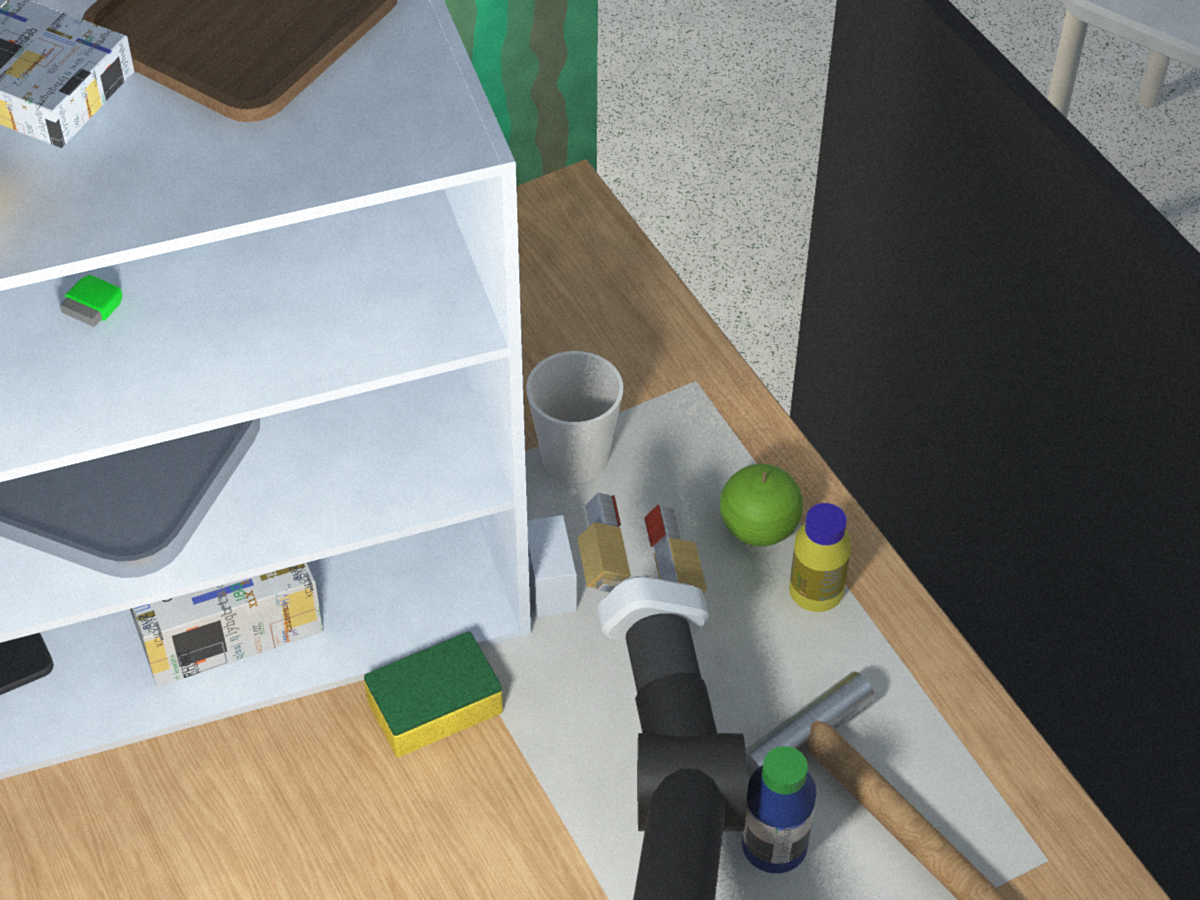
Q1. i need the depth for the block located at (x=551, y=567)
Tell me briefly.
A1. It's about 1.69m away.

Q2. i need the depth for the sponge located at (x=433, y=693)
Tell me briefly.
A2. It's about 1.64m away.

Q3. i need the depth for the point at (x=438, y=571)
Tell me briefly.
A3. It's about 1.74m away.

